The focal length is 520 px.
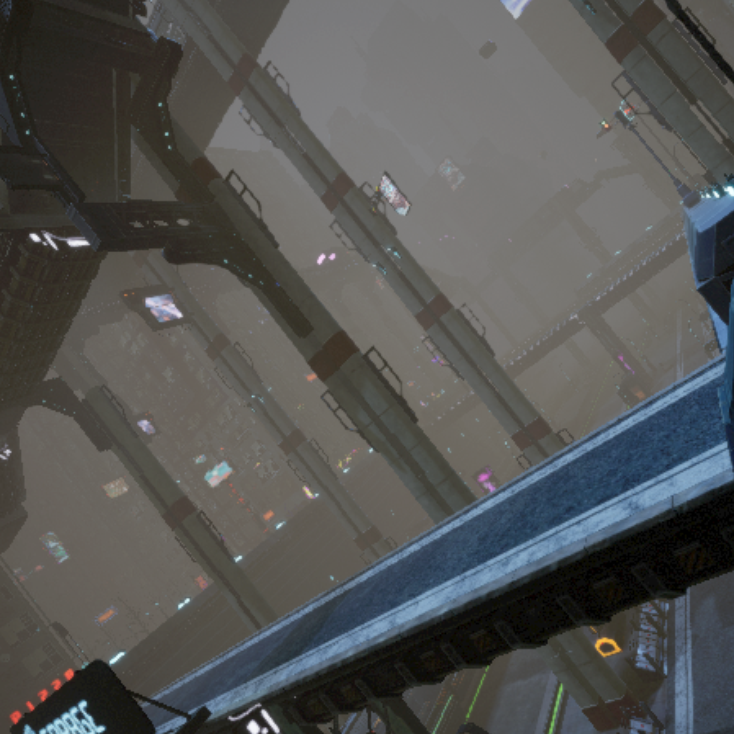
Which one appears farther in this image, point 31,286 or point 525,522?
point 31,286

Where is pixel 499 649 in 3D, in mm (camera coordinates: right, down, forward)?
(2450, 5209, 9143)

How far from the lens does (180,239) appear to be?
19544mm

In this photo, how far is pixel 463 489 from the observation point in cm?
2008

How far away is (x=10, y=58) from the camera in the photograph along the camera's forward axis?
16965 millimetres

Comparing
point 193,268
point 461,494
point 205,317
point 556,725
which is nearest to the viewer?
point 461,494

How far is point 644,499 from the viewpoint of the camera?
6487 millimetres

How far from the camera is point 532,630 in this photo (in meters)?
8.36

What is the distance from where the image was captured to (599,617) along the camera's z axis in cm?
785

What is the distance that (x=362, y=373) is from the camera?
2080 centimetres

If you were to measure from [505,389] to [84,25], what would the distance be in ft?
78.4

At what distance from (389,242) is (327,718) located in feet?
79.1

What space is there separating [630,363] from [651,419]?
54.5 metres

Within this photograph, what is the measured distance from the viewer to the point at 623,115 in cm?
2900

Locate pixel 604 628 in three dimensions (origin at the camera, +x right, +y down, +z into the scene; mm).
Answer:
(11512, 12701, 23756)

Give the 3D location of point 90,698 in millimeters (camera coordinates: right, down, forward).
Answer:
(-6153, 7496, 11892)

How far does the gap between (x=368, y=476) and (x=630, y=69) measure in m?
48.2

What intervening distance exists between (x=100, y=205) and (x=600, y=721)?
86.1ft

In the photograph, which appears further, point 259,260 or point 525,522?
point 259,260

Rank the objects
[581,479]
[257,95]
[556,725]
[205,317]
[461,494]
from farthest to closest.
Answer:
[205,317]
[257,95]
[556,725]
[461,494]
[581,479]

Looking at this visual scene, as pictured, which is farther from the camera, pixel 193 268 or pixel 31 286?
pixel 193 268

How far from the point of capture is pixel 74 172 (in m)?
21.6

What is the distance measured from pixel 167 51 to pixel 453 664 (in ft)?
72.7
